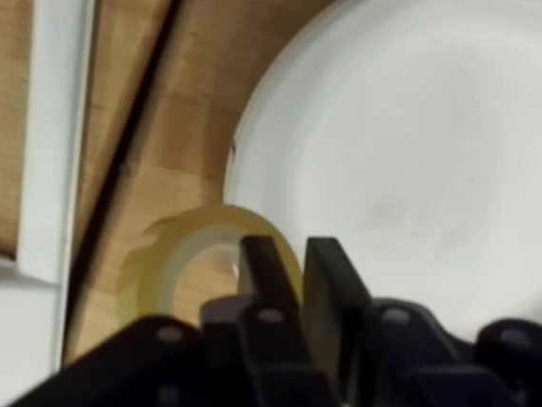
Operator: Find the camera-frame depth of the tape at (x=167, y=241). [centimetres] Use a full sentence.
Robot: The tape at (x=167, y=241) lies at roughly 17.5 centimeters from the camera.
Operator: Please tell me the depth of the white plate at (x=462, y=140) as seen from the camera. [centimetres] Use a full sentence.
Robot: The white plate at (x=462, y=140) has a depth from the camera of 24.4 centimeters.
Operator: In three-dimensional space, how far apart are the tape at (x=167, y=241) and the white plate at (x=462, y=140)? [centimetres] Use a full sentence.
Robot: The tape at (x=167, y=241) and the white plate at (x=462, y=140) sit about 11.6 centimeters from each other.
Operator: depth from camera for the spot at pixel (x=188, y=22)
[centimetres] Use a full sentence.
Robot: The spot at pixel (x=188, y=22) sits 22.4 centimeters from the camera.
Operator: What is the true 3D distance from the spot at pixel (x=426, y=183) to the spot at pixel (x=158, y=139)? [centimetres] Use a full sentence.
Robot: The distance from the spot at pixel (x=426, y=183) to the spot at pixel (x=158, y=139) is 9.2 centimeters.
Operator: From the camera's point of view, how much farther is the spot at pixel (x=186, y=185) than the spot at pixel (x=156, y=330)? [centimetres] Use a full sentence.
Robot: With the spot at pixel (x=156, y=330) set to zero depth, the spot at pixel (x=186, y=185) sits at 12.5 centimeters.
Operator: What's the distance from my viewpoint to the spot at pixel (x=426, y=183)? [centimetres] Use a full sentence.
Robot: The distance from the camera to the spot at pixel (x=426, y=183) is 24.7 centimeters.
